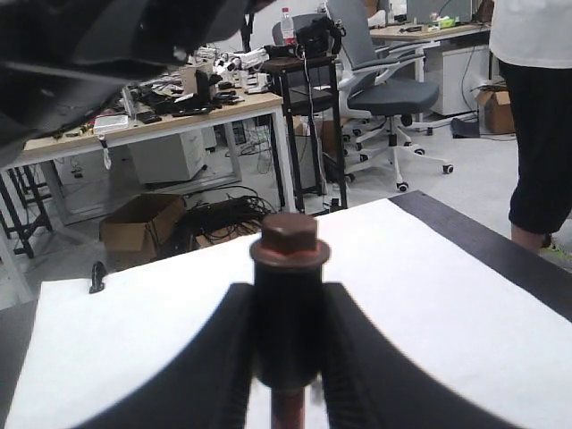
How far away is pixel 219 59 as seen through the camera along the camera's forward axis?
206.8cm

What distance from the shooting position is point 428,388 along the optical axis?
0.233ft

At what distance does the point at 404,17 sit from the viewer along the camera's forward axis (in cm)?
418.4

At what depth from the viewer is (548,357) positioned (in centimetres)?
43.7

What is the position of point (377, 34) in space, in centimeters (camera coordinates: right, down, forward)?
(73.7, -130.7, 359.3)

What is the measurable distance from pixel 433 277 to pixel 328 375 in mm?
515

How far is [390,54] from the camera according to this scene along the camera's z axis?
2.835 meters

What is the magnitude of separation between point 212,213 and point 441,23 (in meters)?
2.439

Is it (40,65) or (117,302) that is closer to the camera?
(40,65)

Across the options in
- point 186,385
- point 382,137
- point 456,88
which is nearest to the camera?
point 186,385

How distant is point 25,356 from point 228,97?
144.4cm

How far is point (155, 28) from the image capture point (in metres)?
0.179

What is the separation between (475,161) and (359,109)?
837mm

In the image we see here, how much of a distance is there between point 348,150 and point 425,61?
1.060 m

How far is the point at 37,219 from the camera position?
2.711 metres

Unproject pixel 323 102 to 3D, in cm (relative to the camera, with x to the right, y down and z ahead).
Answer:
(17.9, -46.1, 218.7)

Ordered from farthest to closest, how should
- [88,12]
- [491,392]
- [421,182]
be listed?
[421,182], [491,392], [88,12]

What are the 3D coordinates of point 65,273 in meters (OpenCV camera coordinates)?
(-1.091, 0.391, 2.174)

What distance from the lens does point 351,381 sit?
0.257 feet

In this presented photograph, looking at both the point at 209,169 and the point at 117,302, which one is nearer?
the point at 117,302

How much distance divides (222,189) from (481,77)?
219.4 cm

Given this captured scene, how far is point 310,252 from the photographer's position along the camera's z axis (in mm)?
107

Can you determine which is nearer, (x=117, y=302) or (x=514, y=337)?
(x=514, y=337)
